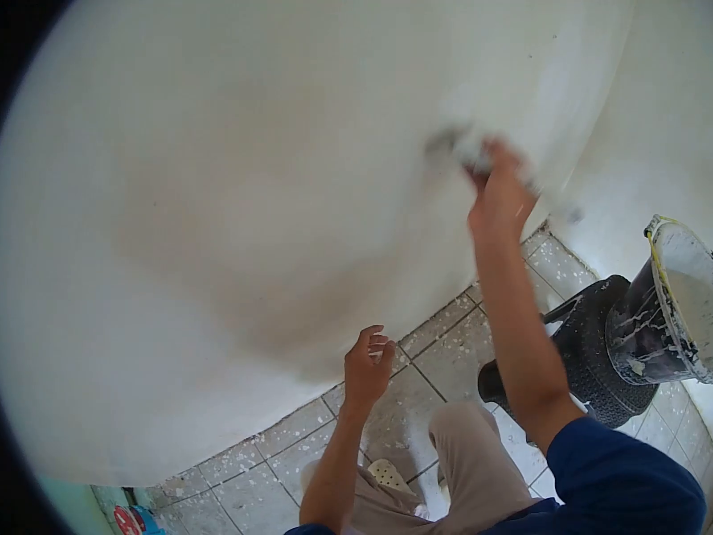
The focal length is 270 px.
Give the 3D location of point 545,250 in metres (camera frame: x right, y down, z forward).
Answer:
(0.805, -0.072, 0.970)

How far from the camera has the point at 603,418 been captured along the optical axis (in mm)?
324

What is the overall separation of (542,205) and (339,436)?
1175mm

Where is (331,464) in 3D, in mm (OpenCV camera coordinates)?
(-49, 287, 326)

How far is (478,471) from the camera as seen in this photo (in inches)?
13.85

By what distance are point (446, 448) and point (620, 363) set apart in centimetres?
37.8

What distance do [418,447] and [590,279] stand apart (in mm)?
1001

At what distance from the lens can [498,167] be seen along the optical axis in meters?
0.229

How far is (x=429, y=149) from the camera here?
29.8 cm

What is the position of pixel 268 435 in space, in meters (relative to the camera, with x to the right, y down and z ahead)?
(-0.312, 0.546, 0.748)

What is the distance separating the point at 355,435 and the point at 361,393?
0.067 meters

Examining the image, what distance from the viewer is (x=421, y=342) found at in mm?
864

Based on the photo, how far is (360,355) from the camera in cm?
41.2

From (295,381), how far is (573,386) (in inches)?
24.57

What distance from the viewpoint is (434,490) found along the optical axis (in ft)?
1.920

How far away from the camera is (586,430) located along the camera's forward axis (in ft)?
0.507

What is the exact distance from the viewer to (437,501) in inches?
21.69

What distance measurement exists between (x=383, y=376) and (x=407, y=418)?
0.467m
